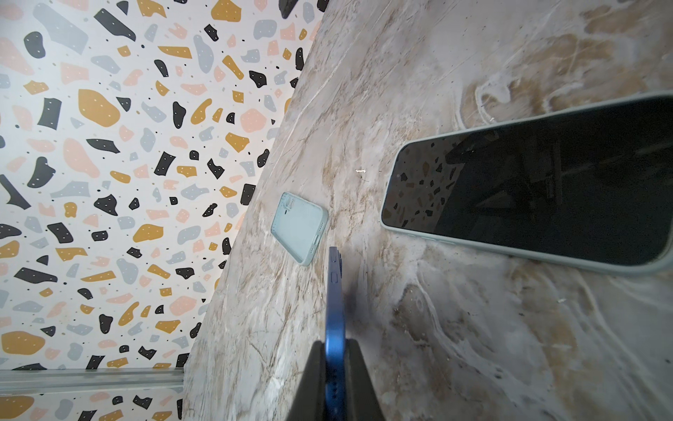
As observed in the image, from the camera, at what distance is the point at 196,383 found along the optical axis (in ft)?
1.709

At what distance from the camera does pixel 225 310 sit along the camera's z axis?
1.663ft

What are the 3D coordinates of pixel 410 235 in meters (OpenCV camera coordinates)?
(0.063, 0.012, 0.189)

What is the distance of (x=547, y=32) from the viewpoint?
5.99 inches

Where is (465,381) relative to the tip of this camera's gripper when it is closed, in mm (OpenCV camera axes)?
(75, 35, 37)

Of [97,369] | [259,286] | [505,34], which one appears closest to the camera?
[505,34]

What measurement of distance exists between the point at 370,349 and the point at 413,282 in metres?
0.062

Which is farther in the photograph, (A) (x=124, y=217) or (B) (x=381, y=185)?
(A) (x=124, y=217)

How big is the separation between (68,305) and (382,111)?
0.759 metres

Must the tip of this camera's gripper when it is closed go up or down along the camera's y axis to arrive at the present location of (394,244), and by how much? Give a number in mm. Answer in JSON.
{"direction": "up", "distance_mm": 30}

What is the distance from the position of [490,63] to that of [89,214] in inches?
28.48

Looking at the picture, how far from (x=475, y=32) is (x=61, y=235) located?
765 millimetres

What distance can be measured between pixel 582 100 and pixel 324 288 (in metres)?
0.235

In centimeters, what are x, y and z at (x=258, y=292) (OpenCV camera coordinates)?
(-12.5, 11.4, 39.6)

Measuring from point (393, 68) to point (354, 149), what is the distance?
95 millimetres

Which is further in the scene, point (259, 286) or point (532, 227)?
point (259, 286)

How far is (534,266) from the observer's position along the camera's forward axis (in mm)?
124

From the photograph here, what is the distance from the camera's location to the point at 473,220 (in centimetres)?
14.6

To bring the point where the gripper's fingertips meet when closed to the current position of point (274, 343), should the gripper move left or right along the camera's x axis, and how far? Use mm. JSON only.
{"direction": "left", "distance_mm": 76}

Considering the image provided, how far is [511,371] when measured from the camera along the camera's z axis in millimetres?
119

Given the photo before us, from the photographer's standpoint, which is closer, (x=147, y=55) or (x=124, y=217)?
(x=147, y=55)

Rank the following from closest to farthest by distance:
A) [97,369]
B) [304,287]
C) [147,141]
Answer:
[304,287] → [147,141] → [97,369]

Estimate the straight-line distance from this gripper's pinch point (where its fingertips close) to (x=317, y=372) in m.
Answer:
0.024

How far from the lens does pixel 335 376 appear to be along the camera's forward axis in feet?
0.259

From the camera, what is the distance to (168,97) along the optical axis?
1.673 ft

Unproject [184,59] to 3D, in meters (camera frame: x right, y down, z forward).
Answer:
(-0.316, -0.321, 0.505)

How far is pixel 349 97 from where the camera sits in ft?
1.104
